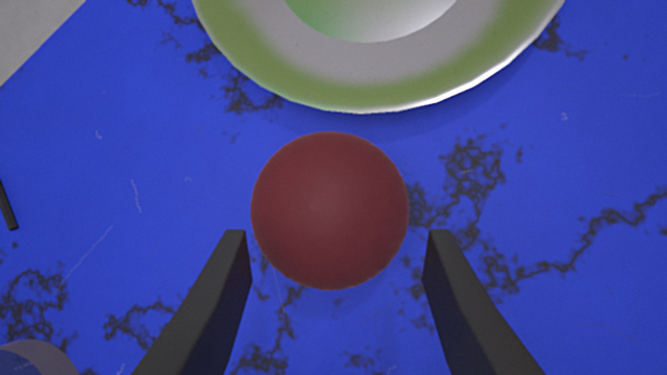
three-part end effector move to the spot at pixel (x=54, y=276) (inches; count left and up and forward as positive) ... (5, -2, 2)
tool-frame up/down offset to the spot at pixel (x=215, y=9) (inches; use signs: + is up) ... 2
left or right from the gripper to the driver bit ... left
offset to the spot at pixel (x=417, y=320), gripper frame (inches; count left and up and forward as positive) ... (-1, -2, 1)
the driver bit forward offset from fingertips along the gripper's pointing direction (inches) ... 3
